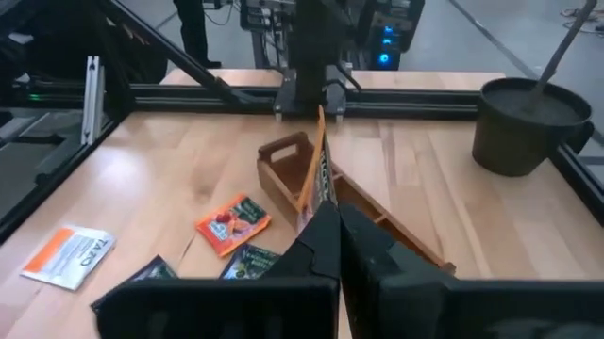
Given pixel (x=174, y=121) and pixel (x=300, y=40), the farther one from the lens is pixel (x=174, y=121).
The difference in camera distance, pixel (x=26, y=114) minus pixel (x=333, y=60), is 10.6 centimetres.
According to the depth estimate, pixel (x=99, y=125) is 52.5 centimetres from the camera.
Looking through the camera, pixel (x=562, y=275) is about 31.2 centimetres away.
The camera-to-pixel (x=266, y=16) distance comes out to 33.7 centimetres.
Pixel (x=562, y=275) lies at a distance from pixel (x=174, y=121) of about 58.7 centimetres.
